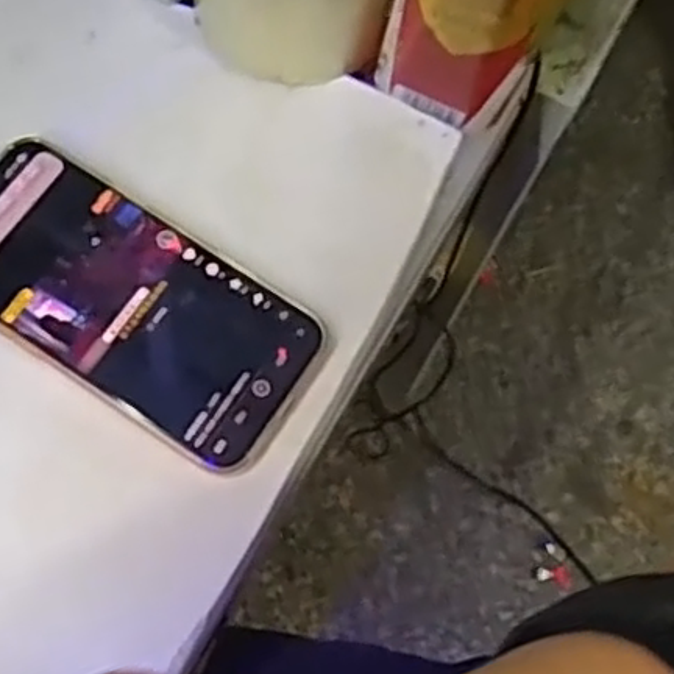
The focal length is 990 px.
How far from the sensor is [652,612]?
0.221 m

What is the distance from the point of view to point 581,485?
1274 millimetres

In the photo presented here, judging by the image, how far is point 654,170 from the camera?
1427 millimetres

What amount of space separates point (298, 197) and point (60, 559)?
0.615 feet

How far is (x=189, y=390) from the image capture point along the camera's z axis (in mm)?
402

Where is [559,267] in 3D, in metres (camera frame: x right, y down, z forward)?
(0.313, -0.100, 1.419)

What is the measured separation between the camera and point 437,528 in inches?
48.16

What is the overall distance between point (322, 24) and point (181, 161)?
0.293ft

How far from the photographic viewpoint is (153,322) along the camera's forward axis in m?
0.410

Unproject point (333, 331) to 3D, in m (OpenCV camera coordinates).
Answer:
(-0.002, -0.003, 0.426)

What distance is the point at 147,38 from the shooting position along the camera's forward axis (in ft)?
1.537

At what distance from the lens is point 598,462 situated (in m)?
1.295

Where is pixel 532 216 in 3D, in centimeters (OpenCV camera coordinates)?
(27.4, -17.2, 140.8)

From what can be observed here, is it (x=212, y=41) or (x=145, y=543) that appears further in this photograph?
(x=212, y=41)

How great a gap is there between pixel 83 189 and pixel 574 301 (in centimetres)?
105.7

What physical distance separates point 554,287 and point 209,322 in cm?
104.8

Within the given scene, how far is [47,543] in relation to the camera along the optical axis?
0.390 metres

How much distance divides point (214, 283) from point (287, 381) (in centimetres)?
5.3

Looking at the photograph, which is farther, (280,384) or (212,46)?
(212,46)

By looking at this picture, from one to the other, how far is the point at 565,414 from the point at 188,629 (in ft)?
3.253
